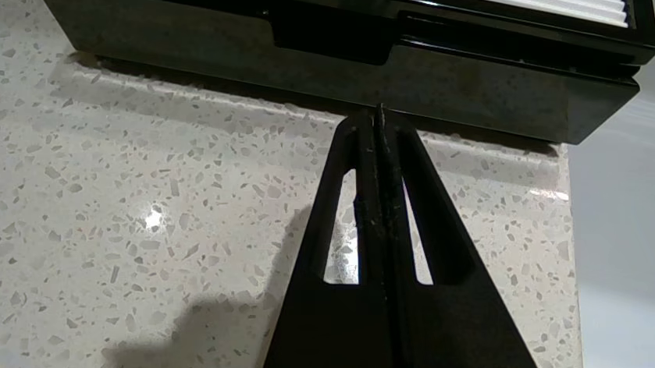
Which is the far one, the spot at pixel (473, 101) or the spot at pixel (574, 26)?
the spot at pixel (473, 101)
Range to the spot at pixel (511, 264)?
~198 mm
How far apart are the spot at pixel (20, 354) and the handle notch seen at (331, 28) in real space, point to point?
~152 mm
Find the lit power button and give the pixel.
I can't find the lit power button in this picture.
